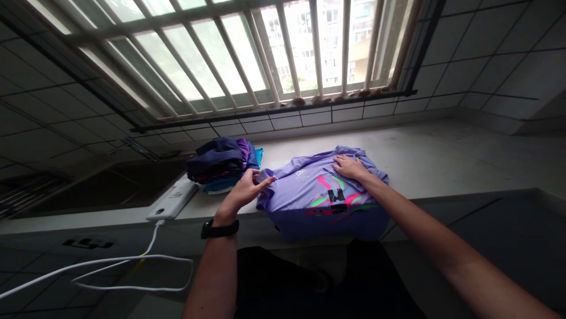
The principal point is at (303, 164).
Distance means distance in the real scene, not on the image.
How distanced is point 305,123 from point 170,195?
2.101 feet

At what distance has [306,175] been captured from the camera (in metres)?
0.461

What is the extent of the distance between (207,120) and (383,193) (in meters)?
0.817

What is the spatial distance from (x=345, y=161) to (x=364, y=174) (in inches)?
3.70

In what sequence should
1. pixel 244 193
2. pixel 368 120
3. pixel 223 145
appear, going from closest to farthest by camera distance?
pixel 244 193 → pixel 223 145 → pixel 368 120

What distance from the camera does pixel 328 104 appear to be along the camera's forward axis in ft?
2.063

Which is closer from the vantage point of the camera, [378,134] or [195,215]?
[195,215]

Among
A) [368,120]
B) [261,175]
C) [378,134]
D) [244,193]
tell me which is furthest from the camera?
[368,120]

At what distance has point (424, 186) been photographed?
0.372m

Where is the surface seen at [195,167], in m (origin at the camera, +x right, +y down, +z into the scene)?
(-0.314, 0.013, 0.403)

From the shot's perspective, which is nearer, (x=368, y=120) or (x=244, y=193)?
(x=244, y=193)

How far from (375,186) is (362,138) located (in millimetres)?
377

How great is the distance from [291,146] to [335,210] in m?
0.447

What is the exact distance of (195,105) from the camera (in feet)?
2.166

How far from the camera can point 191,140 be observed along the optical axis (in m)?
0.753

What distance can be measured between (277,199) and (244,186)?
122 mm

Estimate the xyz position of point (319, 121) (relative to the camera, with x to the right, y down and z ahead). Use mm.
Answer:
(75, -279, 694)

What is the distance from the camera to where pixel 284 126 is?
70.9 centimetres

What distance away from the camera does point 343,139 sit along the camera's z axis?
0.652m

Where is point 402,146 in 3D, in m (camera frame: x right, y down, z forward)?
(0.378, -0.090, 0.534)

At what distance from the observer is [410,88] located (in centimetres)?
58.3

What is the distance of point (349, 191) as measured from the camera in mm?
381
